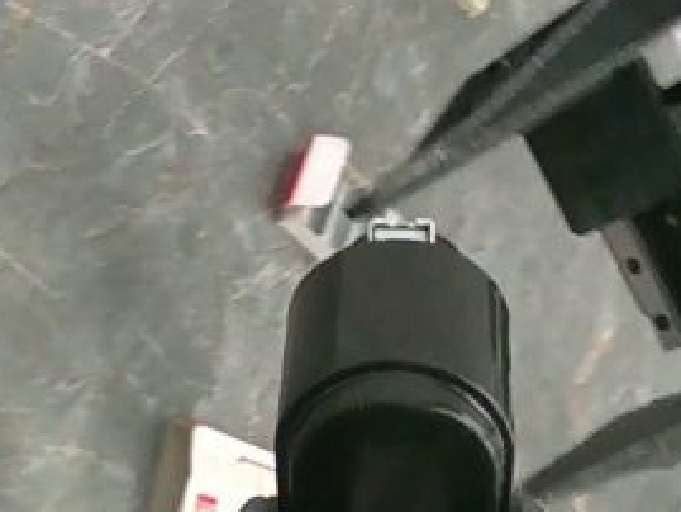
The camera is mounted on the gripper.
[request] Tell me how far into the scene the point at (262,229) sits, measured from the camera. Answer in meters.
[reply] Roughly 0.422 m from the viewpoint.
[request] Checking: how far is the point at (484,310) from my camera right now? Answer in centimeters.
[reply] 12.8 cm, roughly.
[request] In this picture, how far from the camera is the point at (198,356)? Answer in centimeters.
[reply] I'd estimate 38.4 cm.
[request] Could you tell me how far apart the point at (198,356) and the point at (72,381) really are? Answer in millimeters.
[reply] Looks like 52 mm.
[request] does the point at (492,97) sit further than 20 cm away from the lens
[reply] yes
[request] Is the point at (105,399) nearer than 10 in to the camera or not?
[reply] no
